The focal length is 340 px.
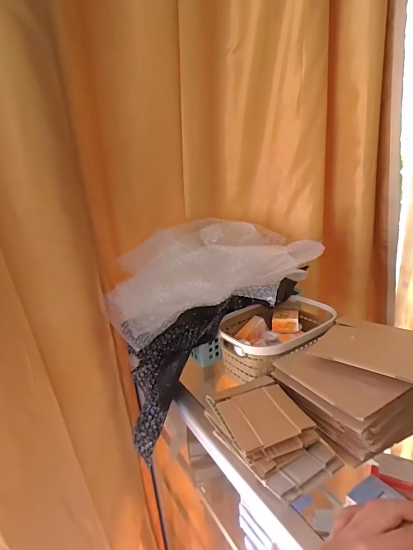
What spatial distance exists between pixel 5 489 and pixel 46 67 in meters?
0.693

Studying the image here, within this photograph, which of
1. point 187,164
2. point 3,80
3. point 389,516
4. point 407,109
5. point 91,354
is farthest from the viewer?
point 407,109

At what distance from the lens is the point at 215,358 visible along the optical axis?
696mm

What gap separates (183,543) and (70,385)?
0.783 meters

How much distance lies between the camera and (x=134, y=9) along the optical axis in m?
0.595

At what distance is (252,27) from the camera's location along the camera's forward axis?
70.6cm

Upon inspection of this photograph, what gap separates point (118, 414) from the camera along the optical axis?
78.5 centimetres

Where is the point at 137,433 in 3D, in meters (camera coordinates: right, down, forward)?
(-0.124, 0.286, 0.616)

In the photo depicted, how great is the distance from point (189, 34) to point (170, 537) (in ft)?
4.540

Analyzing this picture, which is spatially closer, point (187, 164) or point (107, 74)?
point (107, 74)

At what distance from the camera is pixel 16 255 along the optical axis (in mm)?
538

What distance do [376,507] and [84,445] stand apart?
58.4cm

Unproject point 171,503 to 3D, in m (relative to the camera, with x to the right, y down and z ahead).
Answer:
(-0.107, 0.704, 1.051)

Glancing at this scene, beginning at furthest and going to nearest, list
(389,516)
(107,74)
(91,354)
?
(91,354), (107,74), (389,516)

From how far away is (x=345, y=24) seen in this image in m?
0.724

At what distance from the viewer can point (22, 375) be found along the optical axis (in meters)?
0.572

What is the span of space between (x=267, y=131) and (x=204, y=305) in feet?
1.432

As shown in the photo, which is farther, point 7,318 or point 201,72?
point 201,72

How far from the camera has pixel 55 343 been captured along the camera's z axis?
604 mm

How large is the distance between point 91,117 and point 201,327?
433 millimetres

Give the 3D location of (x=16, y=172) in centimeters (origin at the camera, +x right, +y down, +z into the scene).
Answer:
(-29.7, -16.1, 53.3)

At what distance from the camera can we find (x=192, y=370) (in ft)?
3.302

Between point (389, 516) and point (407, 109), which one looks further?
point (407, 109)
